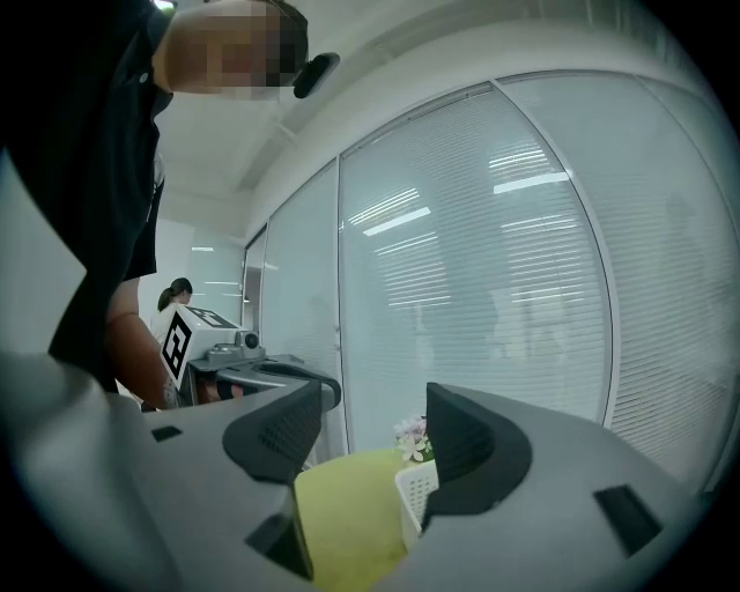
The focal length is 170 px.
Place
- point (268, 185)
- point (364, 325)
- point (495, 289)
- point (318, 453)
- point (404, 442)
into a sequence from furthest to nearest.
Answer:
point (268, 185) > point (318, 453) > point (364, 325) > point (495, 289) > point (404, 442)

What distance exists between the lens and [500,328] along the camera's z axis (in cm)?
47.8

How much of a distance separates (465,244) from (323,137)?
1590mm

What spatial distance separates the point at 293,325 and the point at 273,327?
33.9 centimetres

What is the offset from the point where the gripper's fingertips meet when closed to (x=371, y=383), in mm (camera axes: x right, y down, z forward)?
(9, 347, 642)

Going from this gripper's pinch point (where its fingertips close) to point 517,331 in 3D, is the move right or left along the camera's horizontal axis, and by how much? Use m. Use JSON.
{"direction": "right", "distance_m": 0.458}

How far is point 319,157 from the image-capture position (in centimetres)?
118.4

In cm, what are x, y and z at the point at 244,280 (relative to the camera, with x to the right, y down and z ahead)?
(-171.2, -20.5, 206.5)

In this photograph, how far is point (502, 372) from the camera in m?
0.455

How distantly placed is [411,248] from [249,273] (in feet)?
6.975

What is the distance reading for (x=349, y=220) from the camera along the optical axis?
913 mm

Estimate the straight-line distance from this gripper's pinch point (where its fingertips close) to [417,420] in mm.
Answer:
479

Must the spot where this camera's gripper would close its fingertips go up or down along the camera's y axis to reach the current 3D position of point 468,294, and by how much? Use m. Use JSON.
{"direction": "up", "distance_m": 0.057}

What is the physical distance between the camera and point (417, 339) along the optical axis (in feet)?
2.110

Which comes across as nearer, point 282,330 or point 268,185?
point 282,330

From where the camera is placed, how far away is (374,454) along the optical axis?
1.624 ft

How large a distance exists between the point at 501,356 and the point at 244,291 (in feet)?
8.556

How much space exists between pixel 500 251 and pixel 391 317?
47.2 centimetres

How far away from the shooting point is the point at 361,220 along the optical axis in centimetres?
86.3

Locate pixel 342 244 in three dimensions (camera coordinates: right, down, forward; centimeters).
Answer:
(-15.4, -27.7, 92.3)

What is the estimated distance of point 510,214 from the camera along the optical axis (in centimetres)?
46.7

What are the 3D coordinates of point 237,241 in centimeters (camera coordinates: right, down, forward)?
(-194.2, -79.3, 212.7)

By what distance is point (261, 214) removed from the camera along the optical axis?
183.7 centimetres

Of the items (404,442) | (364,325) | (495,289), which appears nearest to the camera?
(404,442)

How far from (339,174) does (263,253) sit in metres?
1.218

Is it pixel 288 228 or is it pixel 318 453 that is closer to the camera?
pixel 318 453

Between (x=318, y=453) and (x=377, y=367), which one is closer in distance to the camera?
(x=377, y=367)
